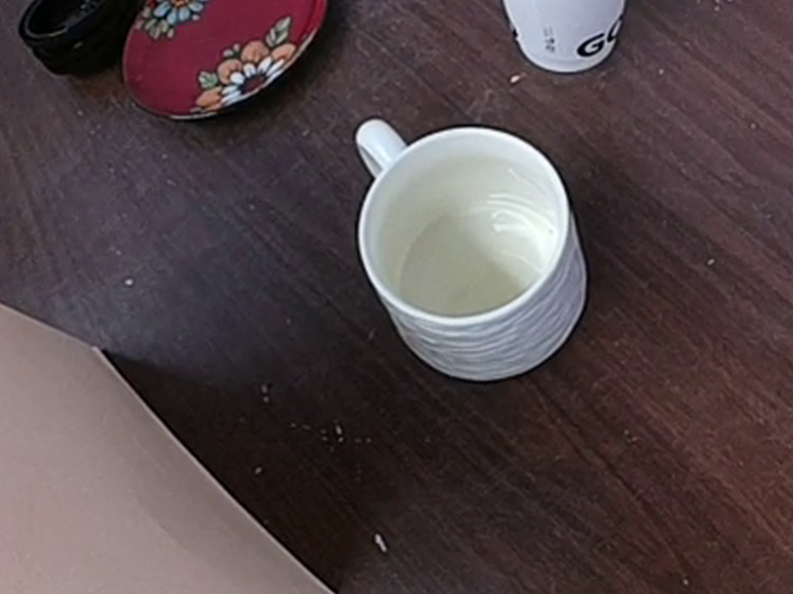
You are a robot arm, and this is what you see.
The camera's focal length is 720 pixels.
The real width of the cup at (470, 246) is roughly 0.091 meters.
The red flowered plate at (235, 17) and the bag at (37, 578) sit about 0.410 meters from each other.
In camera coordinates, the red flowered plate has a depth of 0.454 meters.
